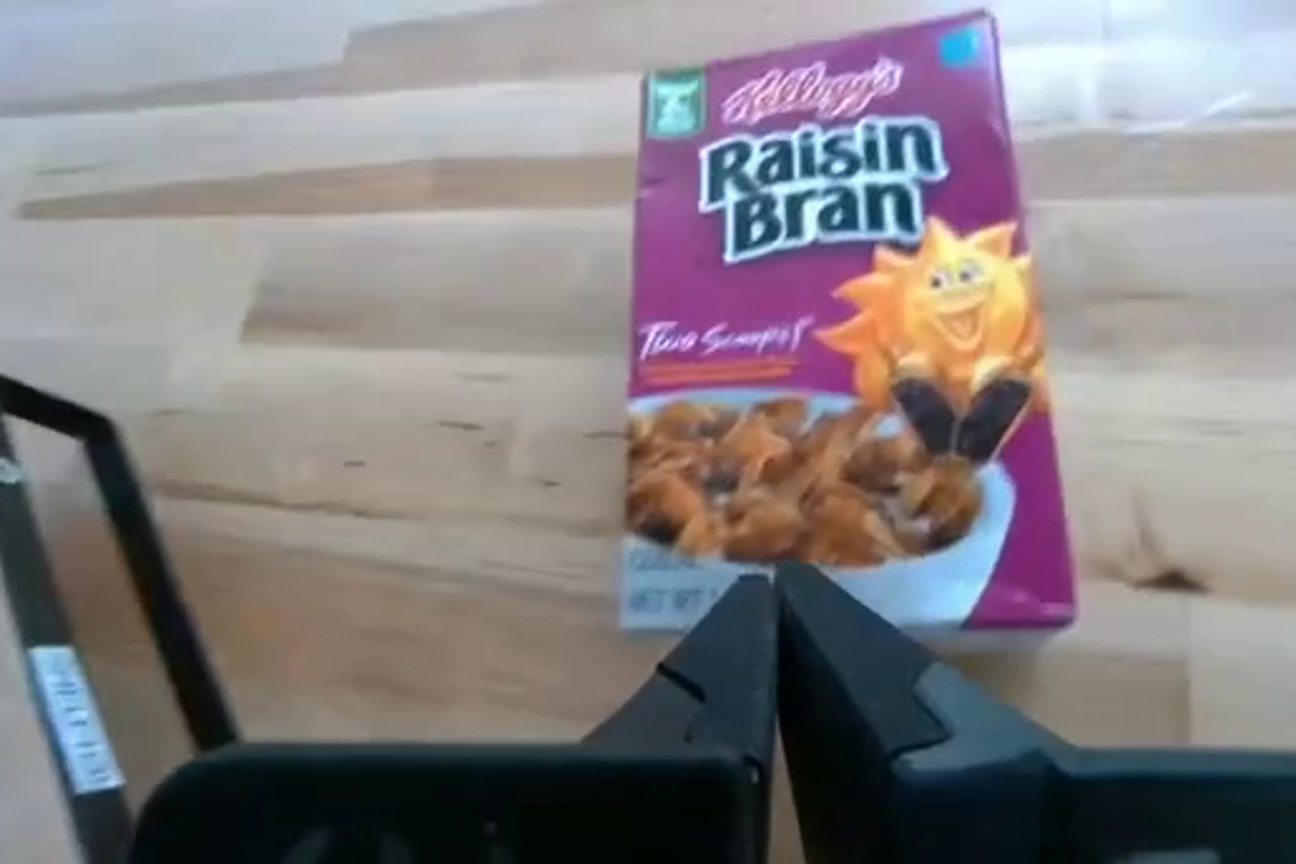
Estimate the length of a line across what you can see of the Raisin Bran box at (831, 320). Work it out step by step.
True size ≈ 7.1 cm
Endpoints: (634, 320), (1041, 320)
Apparent size = 1041 - 634 = 407 px
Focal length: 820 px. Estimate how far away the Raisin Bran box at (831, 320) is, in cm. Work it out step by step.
Distance = focal length * true size / apparent size = 820 * 7.1 / 407 = 14.3 cm
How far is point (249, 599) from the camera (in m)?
0.206
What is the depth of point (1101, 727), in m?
0.155
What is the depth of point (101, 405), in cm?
23.9
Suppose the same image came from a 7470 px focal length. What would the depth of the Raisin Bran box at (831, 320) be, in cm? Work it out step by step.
Distance = focal length * true size / apparent size = 7470 * 7.1 / 407 = 130.3 cm
